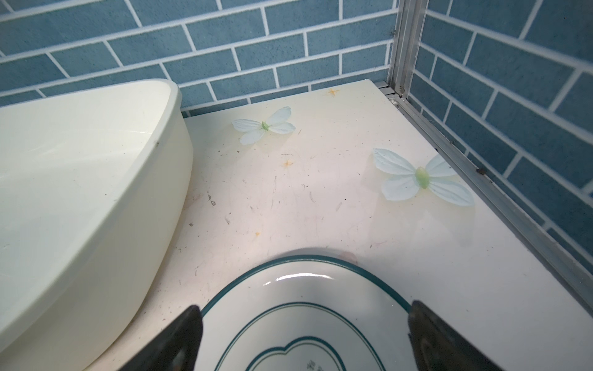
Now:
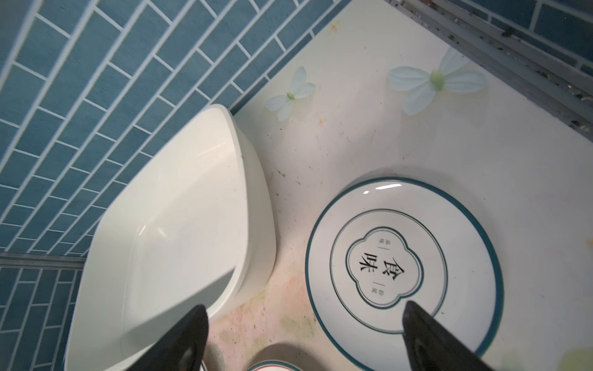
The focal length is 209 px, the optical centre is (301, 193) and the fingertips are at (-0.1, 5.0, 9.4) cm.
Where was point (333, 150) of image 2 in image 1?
[288, 200]
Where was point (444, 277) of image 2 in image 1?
out of view
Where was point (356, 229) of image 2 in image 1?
[279, 327]
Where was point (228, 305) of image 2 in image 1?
out of view
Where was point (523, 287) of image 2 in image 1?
out of view
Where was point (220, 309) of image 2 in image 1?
out of view
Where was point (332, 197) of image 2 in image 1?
[263, 260]
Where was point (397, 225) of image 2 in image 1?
[342, 346]
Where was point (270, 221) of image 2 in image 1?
[156, 259]
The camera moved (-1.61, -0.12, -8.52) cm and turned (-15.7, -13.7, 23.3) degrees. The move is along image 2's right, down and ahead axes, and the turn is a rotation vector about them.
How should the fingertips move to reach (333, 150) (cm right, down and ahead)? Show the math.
Match in image 1: (288, 200)
Lens distortion: small, but non-square pixels can throw off triangulation
Depth ≈ 31.0 cm
Right of the camera ≈ 4.8 cm
Down from the camera ≈ -5.9 cm
Offset = (right, down, depth) - fingertips = (4.8, -5.9, 31.0) - (-0.1, 5.0, 9.4) = (4.9, -10.9, 21.6) cm
Between the fingers? no
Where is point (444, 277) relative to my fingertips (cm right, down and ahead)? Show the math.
Match in image 1: out of view, so can't triangulate
Depth ≈ 19.9 cm
Right of the camera ≈ 13.6 cm
Down from the camera ≈ 7.5 cm
Offset = (right, down, depth) - fingertips = (13.6, 7.5, 19.9) - (-0.1, 5.0, 9.4) = (13.7, 2.5, 10.5) cm
Between the fingers? no
